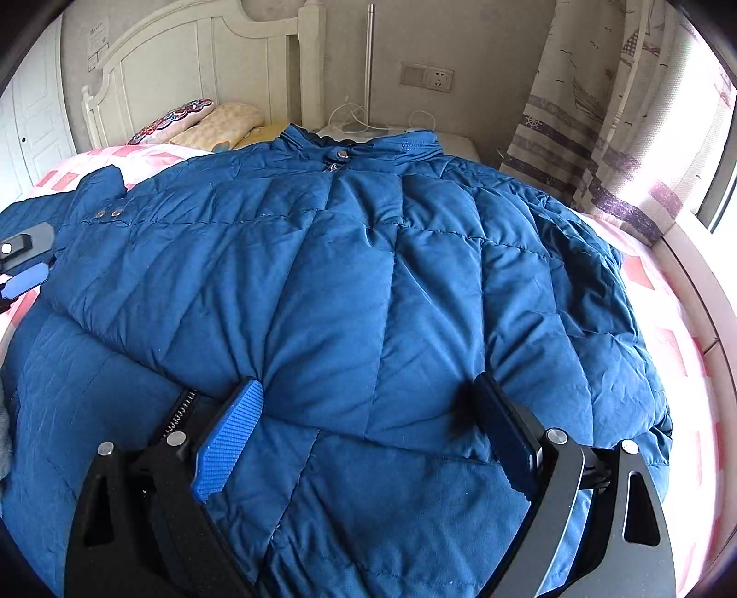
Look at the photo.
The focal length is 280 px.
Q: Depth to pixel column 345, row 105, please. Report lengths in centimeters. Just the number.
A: 82.4
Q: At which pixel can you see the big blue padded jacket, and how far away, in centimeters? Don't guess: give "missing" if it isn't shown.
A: column 349, row 258, 13.6 cm
